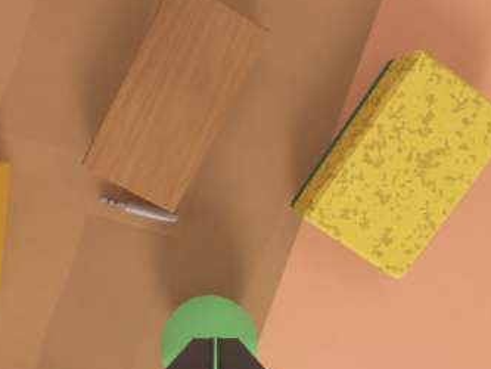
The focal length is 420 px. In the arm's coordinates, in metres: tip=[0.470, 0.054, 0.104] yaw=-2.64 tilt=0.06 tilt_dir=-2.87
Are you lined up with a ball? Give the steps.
Ball: pixel (207, 323)
Where the gripper would land: (207, 265)
Gap right in the picture ~ -0.001 m
Gap up in the picture ~ -0.014 m
Picture right, in the arm's axes = (cos(yaw), sin(yaw)) = (cos(-2.64), sin(-2.64)) = (-0.877, -0.481)
Picture up, in the arm's axes = (-sin(yaw), cos(yaw)) = (0.481, -0.877)
Move = gap right * picture right + gap up * picture up = -0.001 * (-0.877, -0.481) + (-0.014) * (0.481, -0.877) = (-0.006, 0.013) m
Target = tip + move = (0.470, 0.054) + (-0.006, 0.013) = (0.464, 0.067) m
Distance to move = sqrt((-0.006)**2 + 0.013**2) = 0.014 m
Lined up (within 0.02 m)? 0.014 < 0.02, so yes
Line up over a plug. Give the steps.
Plug: pixel (142, 210)
Where the gripper would land: (207, 265)
Gap right in the picture ~ -0.032 m
Gap up in the picture ~ 0.031 m
Picture right, in the arm's axes = (cos(yaw), sin(yaw)) = (cos(-2.64), sin(-2.64)) = (-0.877, -0.481)
Picture up, in the arm's axes = (-sin(yaw), cos(yaw)) = (0.481, -0.877)
Move = gap right * picture right + gap up * picture up = -0.032 * (-0.877, -0.481) + 0.031 * (0.481, -0.877) = (0.043, -0.012) m
Target = tip + move = (0.470, 0.054) + (0.043, -0.012) = (0.513, 0.042) m
Distance to move = sqrt(0.043**2 + (-0.012)**2) = 0.045 m
Lined up already (within 0.02 m)? 0.045 >= 0.02, so no
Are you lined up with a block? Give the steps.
Block: pixel (174, 95)
Where the gripper would land: (207, 265)
Gap right in the picture ~ -0.015 m
Gap up in the picture ~ 0.086 m
Picture right, in the arm's axes = (cos(yaw), sin(yaw)) = (cos(-2.64), sin(-2.64)) = (-0.877, -0.481)
Picture up, in the arm's axes = (-sin(yaw), cos(yaw)) = (0.481, -0.877)
Move = gap right * picture right + gap up * picture up = -0.015 * (-0.877, -0.481) + 0.086 * (0.481, -0.877) = (0.055, -0.068) m
Target = tip + move = (0.470, 0.054) + (0.055, -0.068) = (0.525, -0.014) m
Distance to move = sqrt(0.055**2 + (-0.068)**2) = 0.087 m
Lined up (within 0.02 m)? 0.087 >= 0.02, so no
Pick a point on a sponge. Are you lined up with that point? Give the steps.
Sponge: pixel (403, 161)
Where the gripper would land: (207, 265)
Gap right in the picture ~ 0.087 m
Gap up in the picture ~ 0.057 m
Picture right, in the arm's axes = (cos(yaw), sin(yaw)) = (cos(-2.64), sin(-2.64)) = (-0.877, -0.481)
Picture up, in the arm's axes = (-sin(yaw), cos(yaw)) = (0.481, -0.877)
Move = gap right * picture right + gap up * picture up = 0.087 * (-0.877, -0.481) + 0.057 * (0.481, -0.877) = (-0.049, -0.092) m
Target = tip + move = (0.470, 0.054) + (-0.049, -0.092) = (0.421, -0.038) m
Distance to move = sqrt((-0.049)**2 + (-0.092)**2) = 0.104 m
Lined up (within 0.02 m)? 0.104 >= 0.02, so no
